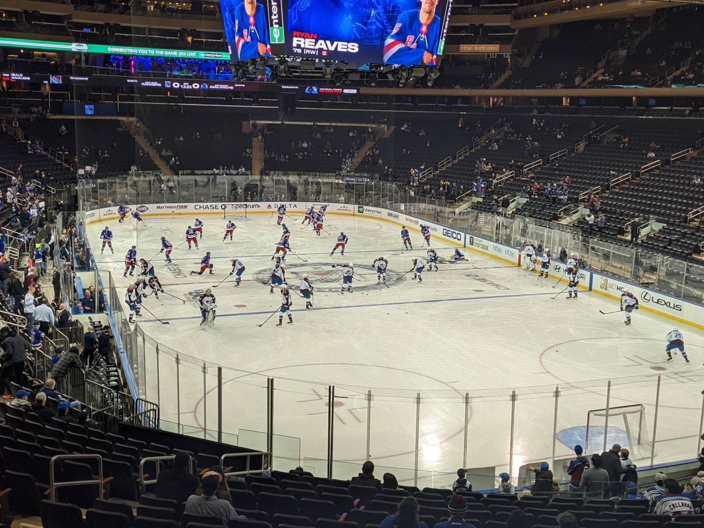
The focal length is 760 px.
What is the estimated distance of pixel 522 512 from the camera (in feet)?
22.6

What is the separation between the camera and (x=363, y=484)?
31.1 feet

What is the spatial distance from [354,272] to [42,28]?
3295 cm

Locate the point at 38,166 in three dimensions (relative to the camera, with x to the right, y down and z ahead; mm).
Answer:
(-18161, -5665, 45064)

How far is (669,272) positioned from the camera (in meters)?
22.4

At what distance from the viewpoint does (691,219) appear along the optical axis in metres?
28.2

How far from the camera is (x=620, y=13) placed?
1644 inches

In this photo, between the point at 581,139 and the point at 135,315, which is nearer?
the point at 135,315

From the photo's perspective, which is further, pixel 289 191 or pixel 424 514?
pixel 289 191

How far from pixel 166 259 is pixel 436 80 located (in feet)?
90.4

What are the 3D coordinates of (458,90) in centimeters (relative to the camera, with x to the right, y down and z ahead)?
(706, -1146, 5018)

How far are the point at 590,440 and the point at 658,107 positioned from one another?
3111 cm

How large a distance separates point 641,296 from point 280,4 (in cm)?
1394

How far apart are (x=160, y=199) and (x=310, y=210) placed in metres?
8.91

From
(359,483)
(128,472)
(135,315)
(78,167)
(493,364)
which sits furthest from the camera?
(78,167)

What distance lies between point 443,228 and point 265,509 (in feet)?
95.3

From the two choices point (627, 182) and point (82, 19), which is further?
point (82, 19)

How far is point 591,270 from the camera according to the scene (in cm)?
2589

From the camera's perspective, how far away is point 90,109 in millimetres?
50723

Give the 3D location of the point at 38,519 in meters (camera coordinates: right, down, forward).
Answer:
(-2.81, 2.29, 7.02)

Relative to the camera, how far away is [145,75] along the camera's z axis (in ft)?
134

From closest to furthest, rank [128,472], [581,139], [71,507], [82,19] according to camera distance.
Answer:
[71,507], [128,472], [581,139], [82,19]

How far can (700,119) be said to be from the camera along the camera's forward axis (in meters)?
35.4
